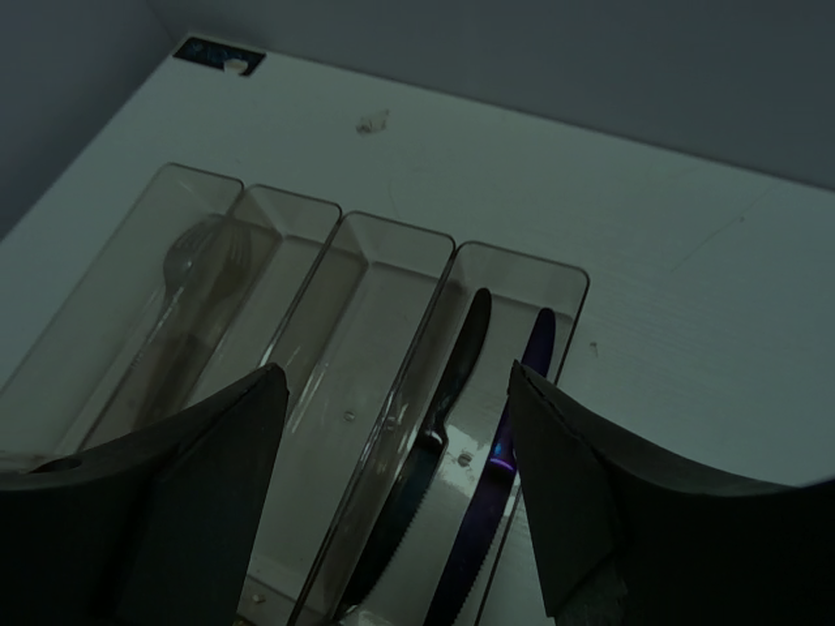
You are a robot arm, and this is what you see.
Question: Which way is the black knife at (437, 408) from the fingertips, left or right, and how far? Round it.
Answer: 2 cm to the right

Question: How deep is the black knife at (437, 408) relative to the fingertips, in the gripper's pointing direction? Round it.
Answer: 8 cm

